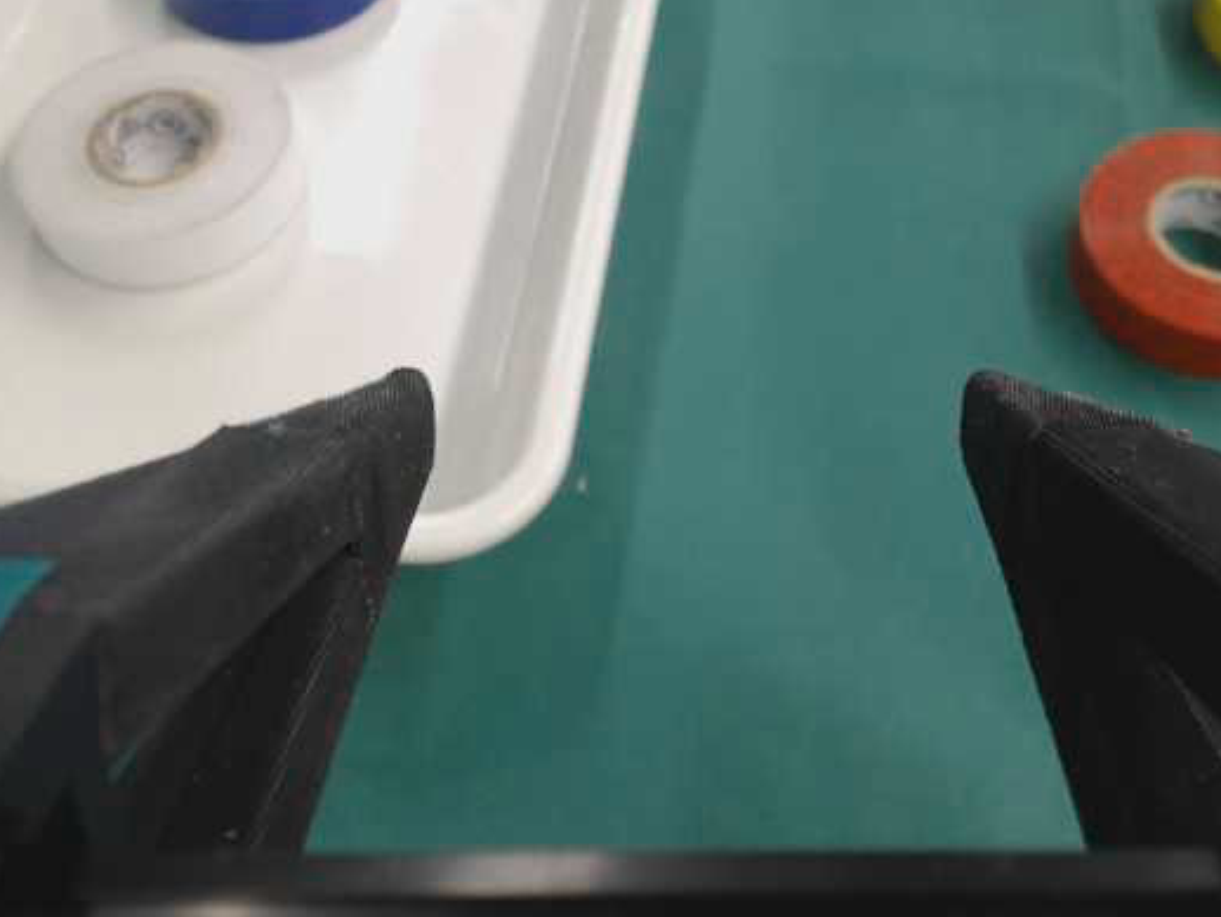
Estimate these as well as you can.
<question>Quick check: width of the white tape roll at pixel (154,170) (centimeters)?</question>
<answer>My estimate is 7.2 centimeters.</answer>
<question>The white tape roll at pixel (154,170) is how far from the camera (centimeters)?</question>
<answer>Roughly 41.7 centimeters.</answer>
